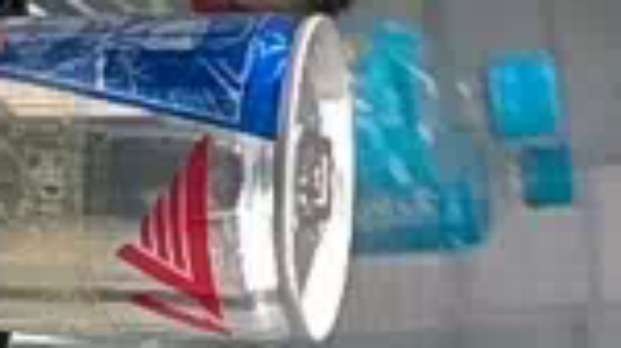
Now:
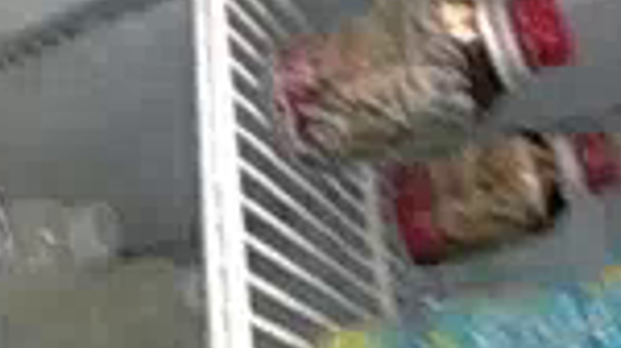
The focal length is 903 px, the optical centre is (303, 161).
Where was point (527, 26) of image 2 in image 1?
out of view
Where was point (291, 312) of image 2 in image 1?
hidden
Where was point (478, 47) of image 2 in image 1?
out of view
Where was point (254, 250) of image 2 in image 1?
out of view
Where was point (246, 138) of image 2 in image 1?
out of view
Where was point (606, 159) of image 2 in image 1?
out of view
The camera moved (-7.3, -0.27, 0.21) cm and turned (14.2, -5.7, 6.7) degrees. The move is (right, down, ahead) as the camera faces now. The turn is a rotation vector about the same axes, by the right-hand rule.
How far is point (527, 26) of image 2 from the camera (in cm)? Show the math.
Same point in image 1: out of view, so can't triangulate
Depth: about 38.0 cm
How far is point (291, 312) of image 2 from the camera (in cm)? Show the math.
Same point in image 1: hidden, so can't triangulate
Depth: about 37.8 cm
